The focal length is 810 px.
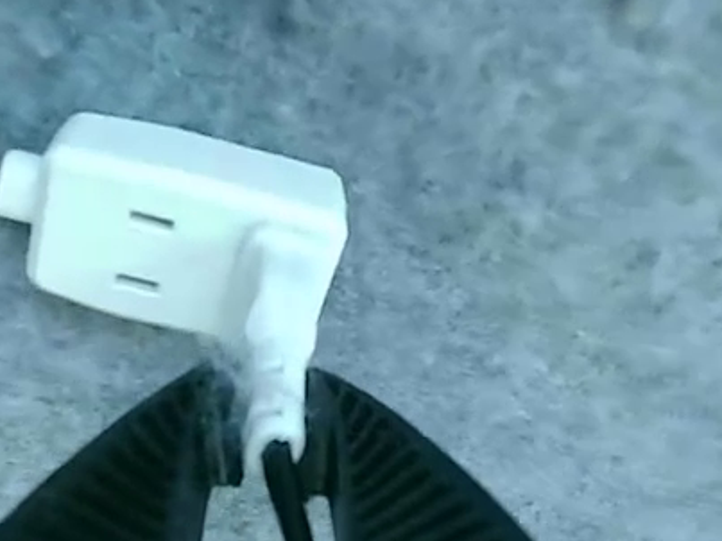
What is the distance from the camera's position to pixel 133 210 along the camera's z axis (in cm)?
13.3

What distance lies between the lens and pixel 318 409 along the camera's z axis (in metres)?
0.120

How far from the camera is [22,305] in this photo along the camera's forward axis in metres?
0.146

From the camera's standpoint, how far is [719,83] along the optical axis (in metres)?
0.135

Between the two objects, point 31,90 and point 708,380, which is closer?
point 31,90

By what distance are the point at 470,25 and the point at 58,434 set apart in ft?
0.368

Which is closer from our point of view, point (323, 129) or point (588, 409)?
point (323, 129)

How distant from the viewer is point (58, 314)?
148 millimetres

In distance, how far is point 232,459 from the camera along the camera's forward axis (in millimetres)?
117

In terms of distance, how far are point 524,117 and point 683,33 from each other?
2.7 cm

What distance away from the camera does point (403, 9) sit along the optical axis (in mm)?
123

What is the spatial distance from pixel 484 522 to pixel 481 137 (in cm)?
6.6

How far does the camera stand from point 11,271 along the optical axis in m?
0.142

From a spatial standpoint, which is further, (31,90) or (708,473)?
(708,473)

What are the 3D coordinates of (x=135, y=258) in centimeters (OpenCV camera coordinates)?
(-3.9, -0.2, 13.8)

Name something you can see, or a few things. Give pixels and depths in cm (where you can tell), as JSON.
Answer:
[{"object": "white outlet block", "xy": [162, 233], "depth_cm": 13.6}, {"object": "white plug", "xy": [292, 289]}]

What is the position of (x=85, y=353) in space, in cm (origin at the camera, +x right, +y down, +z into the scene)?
(-5.3, 1.6, 15.3)
